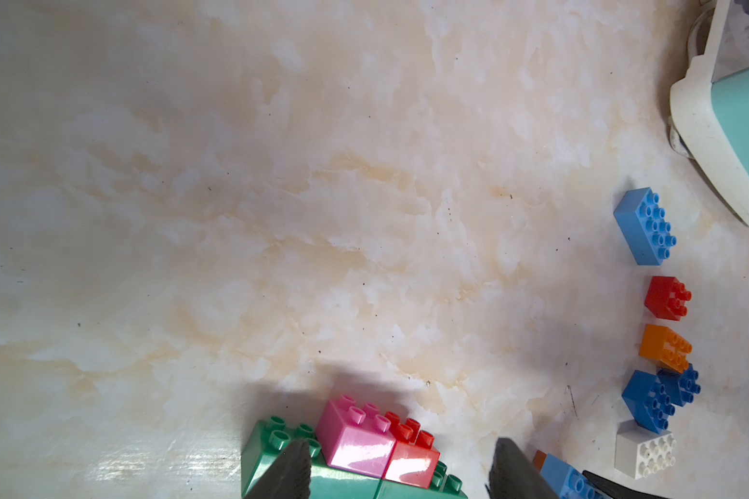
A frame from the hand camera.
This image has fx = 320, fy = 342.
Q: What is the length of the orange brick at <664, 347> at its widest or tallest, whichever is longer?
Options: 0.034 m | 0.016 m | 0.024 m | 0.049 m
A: 0.049 m
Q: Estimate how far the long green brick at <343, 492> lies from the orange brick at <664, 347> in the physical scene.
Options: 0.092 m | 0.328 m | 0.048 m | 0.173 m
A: 0.328 m
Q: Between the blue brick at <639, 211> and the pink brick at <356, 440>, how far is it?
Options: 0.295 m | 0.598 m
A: 0.295 m
